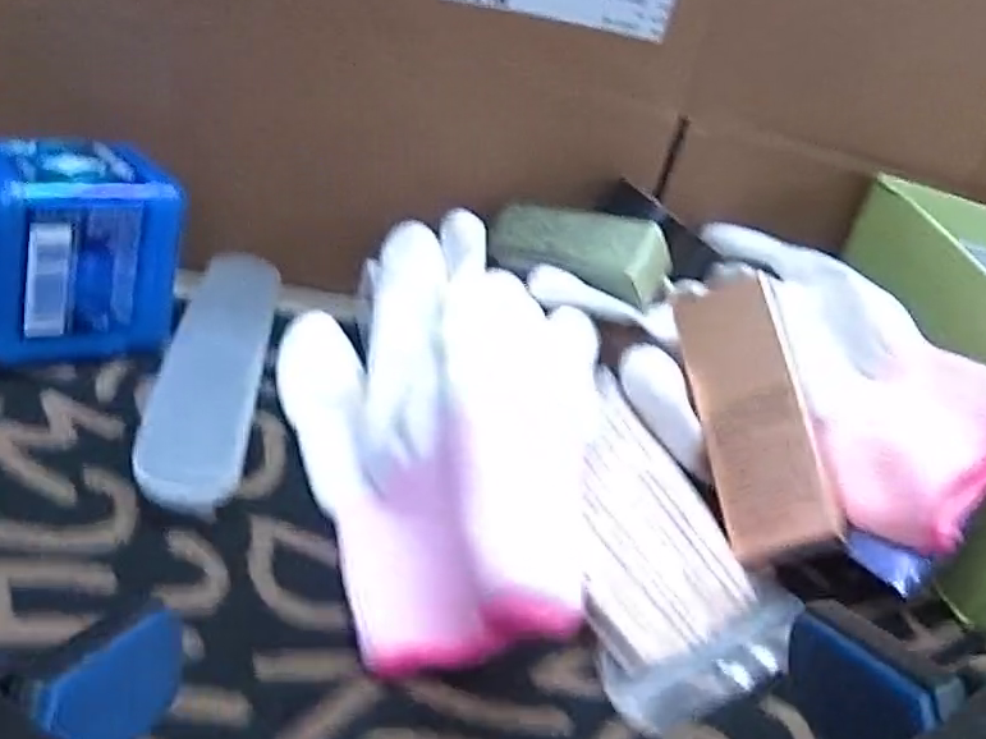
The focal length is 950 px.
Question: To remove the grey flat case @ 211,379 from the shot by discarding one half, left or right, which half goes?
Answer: left

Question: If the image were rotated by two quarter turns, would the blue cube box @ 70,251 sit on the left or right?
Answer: right

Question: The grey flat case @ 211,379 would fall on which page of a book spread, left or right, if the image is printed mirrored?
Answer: right

